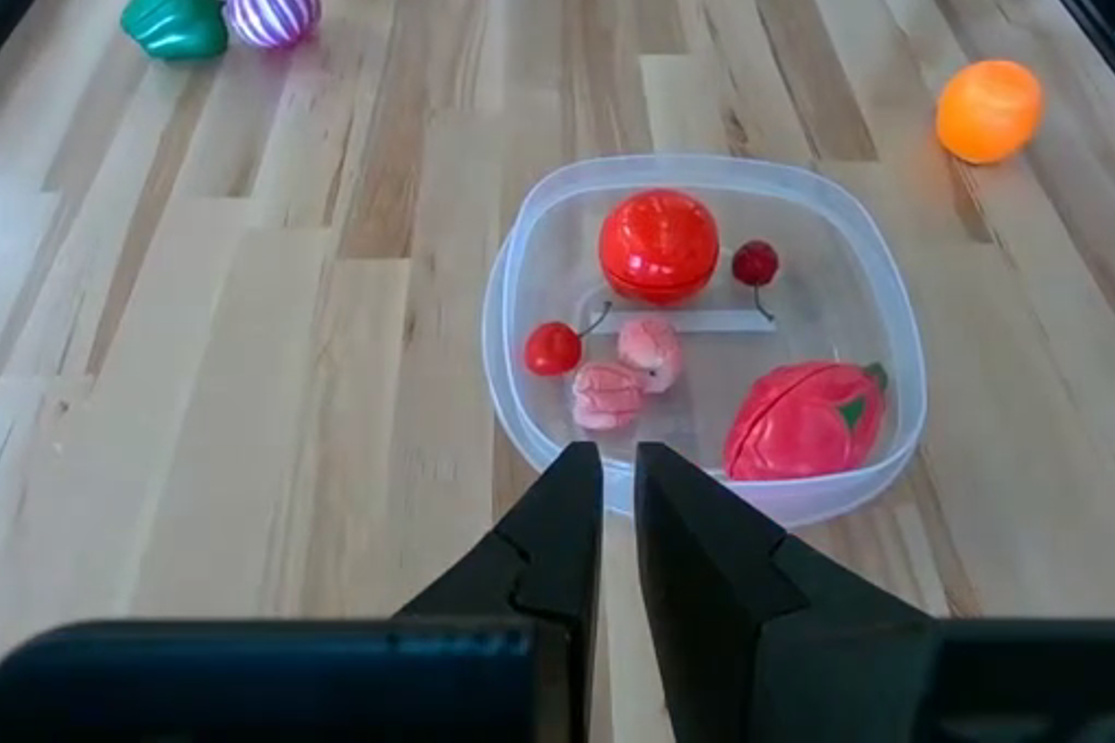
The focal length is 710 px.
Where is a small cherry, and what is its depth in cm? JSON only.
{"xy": [757, 258], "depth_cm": 33.8}
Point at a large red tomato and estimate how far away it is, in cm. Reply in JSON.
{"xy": [659, 239], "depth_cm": 30.5}
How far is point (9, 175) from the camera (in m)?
0.393
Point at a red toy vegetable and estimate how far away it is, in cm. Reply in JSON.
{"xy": [805, 429], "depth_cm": 26.6}
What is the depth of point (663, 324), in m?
0.308
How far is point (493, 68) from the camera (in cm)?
45.6
